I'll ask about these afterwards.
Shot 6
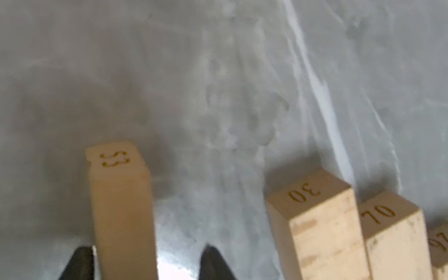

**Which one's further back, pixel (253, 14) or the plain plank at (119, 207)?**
pixel (253, 14)

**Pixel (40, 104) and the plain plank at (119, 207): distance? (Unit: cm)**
4

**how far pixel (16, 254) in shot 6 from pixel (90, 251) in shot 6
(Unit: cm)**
3

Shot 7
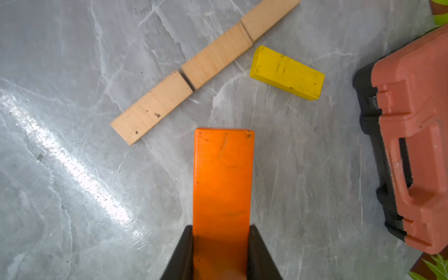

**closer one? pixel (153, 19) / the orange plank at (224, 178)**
orange plank at (224, 178)

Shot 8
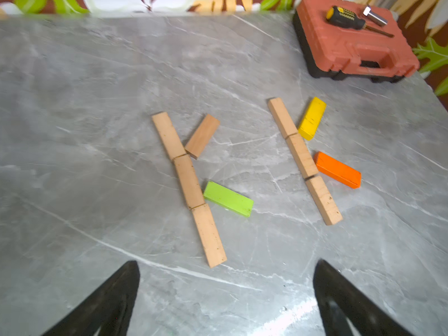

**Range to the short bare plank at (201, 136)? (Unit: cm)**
31

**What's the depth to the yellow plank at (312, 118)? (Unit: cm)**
37

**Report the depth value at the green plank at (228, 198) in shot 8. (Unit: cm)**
28

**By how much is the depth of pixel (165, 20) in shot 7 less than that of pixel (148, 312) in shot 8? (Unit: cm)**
7

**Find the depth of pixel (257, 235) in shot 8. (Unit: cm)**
29

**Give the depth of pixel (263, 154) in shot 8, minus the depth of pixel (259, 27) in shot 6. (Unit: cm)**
22

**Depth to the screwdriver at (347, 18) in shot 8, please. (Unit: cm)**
39

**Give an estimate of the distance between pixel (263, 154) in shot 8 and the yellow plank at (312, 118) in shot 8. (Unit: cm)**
13

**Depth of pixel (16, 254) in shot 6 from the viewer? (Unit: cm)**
10

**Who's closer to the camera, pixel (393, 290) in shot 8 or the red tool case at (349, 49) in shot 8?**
pixel (393, 290) in shot 8

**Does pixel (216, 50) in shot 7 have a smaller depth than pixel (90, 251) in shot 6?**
nope

